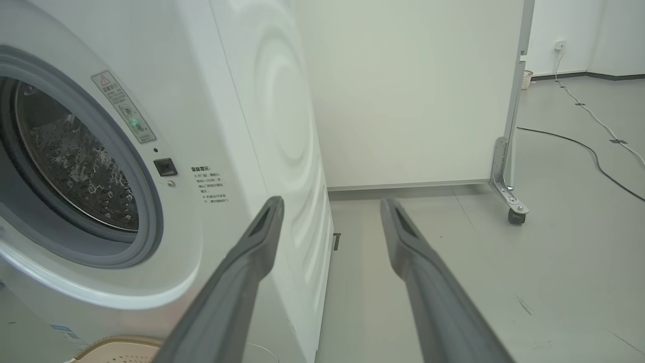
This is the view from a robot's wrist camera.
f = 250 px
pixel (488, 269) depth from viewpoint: 64.1 cm
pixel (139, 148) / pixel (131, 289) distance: 28.6 cm
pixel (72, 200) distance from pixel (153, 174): 31.9 cm
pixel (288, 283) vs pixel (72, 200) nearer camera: pixel (288, 283)
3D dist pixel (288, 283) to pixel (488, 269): 55.7 cm
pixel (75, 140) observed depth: 41.2 cm
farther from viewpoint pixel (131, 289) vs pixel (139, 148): pixel (131, 289)
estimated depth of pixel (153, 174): 29.4 cm
